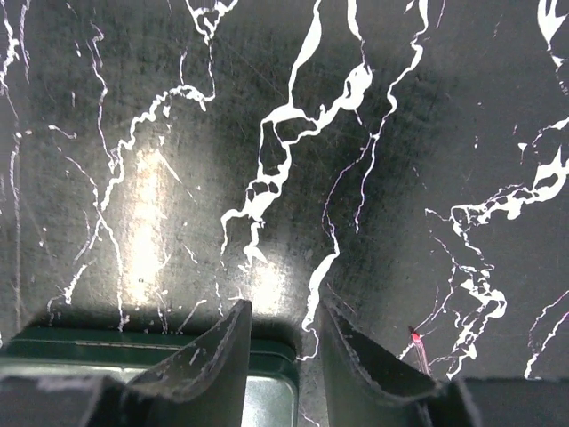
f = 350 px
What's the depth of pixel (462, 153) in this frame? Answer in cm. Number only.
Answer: 17.1
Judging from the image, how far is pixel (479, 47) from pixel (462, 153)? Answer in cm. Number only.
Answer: 4.7
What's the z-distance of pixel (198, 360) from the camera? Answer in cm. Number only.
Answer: 6.3
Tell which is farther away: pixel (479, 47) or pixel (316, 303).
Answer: pixel (316, 303)
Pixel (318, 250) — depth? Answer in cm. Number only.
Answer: 19.3
